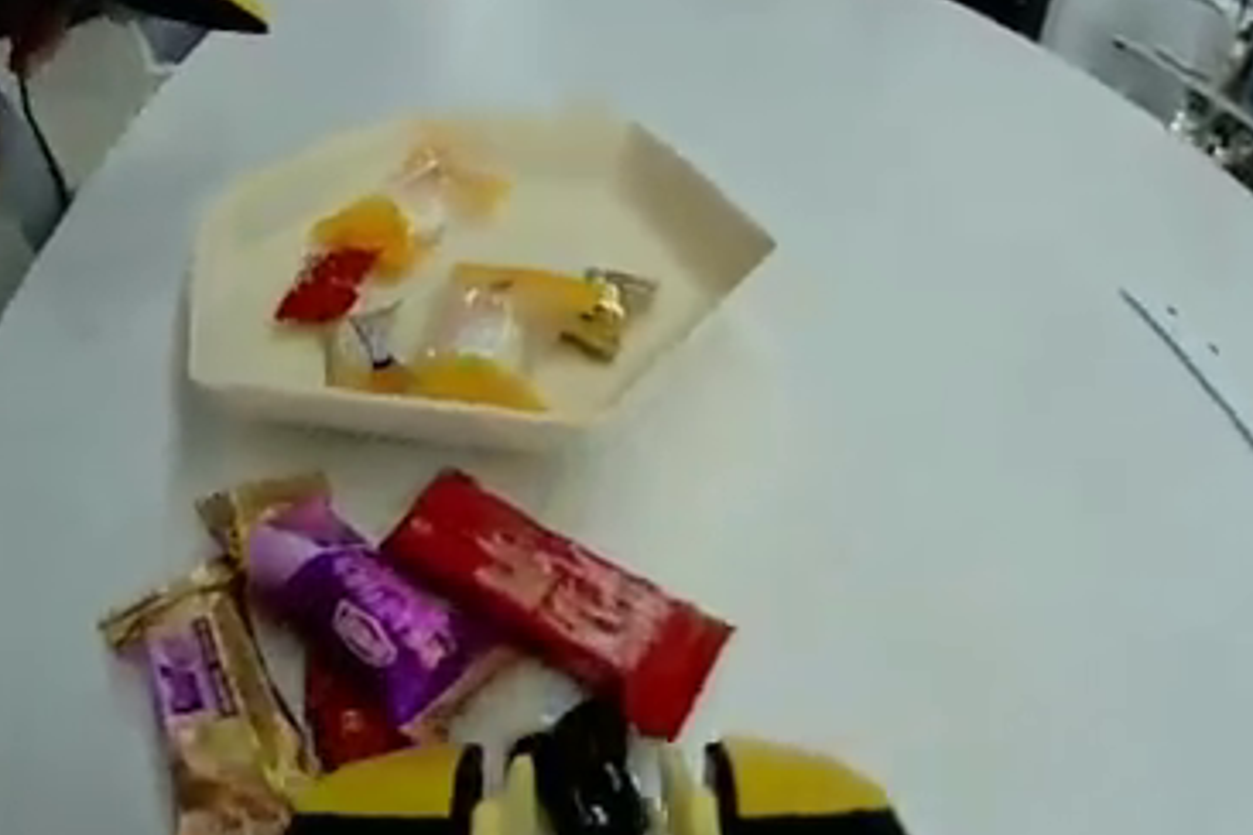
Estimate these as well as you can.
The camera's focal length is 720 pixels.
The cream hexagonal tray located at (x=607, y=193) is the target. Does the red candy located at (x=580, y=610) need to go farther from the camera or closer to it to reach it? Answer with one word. farther
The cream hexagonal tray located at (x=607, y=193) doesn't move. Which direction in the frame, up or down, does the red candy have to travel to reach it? up
